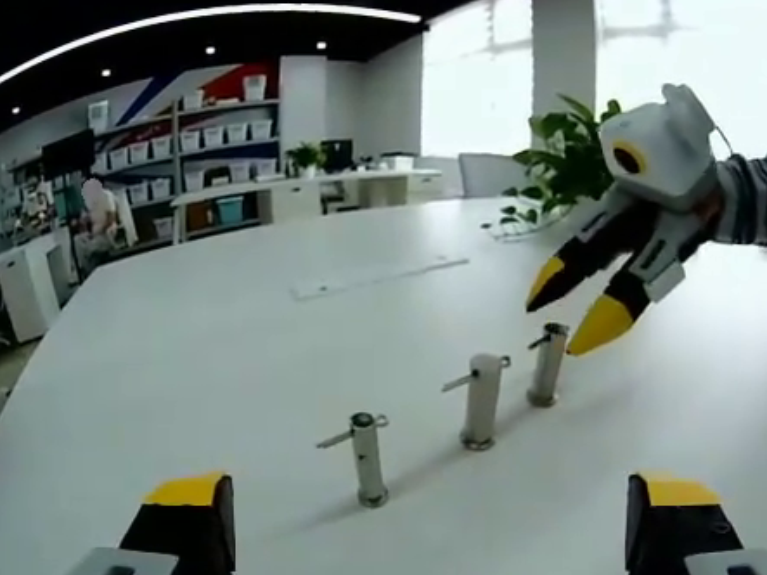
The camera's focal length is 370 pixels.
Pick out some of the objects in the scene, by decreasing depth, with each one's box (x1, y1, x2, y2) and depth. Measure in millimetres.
white storage bin: [255, 159, 279, 180], 4397 mm
white storage bin: [229, 161, 251, 184], 4210 mm
white storage bin: [251, 120, 274, 140], 4181 mm
white storage bin: [225, 123, 248, 144], 3976 mm
blue storage bin: [216, 196, 244, 225], 3972 mm
white storage bin: [242, 74, 267, 102], 3938 mm
white storage bin: [203, 125, 225, 147], 3825 mm
white storage bin: [151, 178, 171, 199], 3677 mm
white storage bin: [180, 130, 201, 152], 3673 mm
white storage bin: [152, 135, 171, 159], 3493 mm
green potted plant: [286, 142, 325, 178], 2998 mm
white cabinet: [258, 180, 322, 223], 2689 mm
green potted plant: [500, 95, 622, 227], 754 mm

